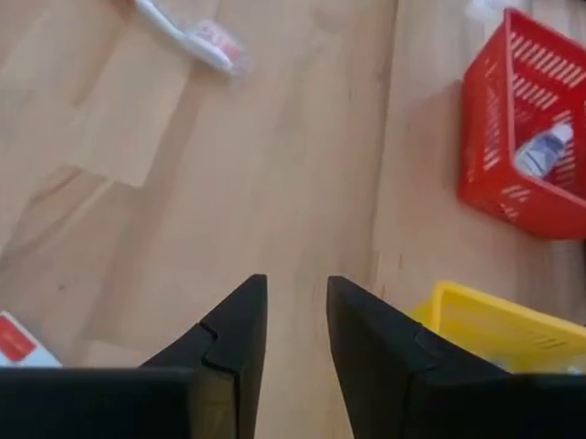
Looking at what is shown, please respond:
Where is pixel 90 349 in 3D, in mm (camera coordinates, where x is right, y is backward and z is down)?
(-91, -171, 58)

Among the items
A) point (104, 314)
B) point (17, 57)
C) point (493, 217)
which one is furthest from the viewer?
point (493, 217)

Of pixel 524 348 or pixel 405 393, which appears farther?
pixel 524 348

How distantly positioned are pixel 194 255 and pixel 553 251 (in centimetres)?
26.5

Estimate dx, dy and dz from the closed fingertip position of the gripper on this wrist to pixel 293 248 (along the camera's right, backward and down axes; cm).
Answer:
(-0.3, -11.7, -0.3)

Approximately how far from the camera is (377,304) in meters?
0.086

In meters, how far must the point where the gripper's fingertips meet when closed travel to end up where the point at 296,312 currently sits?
0.109

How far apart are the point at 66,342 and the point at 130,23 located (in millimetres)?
191

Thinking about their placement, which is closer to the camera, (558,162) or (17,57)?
(17,57)

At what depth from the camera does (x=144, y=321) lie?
18.3 centimetres

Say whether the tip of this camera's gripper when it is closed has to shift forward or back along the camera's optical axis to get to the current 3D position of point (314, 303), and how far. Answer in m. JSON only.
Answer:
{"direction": "forward", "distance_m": 0.110}

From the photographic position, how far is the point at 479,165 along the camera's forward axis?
0.891 ft

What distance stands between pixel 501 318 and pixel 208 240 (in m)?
0.151

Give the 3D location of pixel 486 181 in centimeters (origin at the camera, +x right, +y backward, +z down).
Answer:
(12.3, -26.1, -2.5)

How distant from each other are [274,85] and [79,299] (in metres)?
0.176

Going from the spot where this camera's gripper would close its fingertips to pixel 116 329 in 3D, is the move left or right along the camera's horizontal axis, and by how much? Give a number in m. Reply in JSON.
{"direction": "left", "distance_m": 0.085}

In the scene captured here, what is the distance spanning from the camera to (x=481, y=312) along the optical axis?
0.644ft

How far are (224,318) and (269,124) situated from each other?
194 mm

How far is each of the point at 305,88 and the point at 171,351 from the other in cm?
24.1

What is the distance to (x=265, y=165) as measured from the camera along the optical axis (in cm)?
23.9

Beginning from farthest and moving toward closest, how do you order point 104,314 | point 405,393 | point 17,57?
point 17,57 > point 104,314 > point 405,393

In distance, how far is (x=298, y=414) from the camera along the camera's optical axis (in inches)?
7.68

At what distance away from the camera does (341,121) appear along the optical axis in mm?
275

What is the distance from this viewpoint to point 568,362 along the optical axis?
0.217 m

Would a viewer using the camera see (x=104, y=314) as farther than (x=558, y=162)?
No

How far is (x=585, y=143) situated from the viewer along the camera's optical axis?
320 millimetres

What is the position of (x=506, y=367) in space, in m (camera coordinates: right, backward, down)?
(0.119, -0.229, 0.083)
